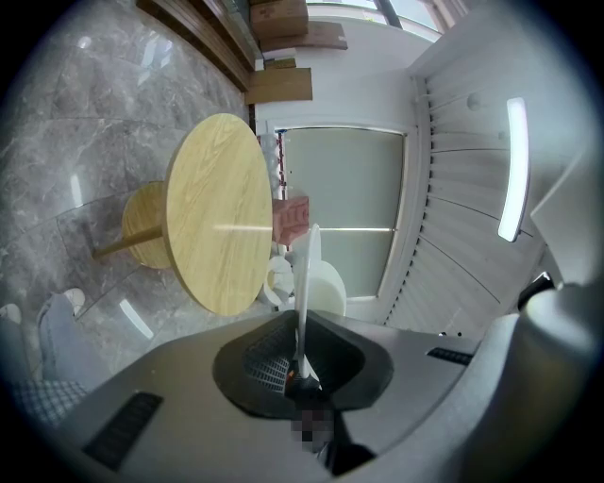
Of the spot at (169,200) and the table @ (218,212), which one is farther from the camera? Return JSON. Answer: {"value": "table @ (218,212)"}
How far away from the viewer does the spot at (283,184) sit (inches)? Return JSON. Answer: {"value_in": 87.6}
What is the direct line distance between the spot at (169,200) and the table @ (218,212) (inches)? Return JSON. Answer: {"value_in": 4.9}
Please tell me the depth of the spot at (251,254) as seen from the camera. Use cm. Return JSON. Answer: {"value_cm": 46.4}
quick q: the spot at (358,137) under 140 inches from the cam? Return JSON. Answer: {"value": true}
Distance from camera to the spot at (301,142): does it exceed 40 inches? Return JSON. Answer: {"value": true}
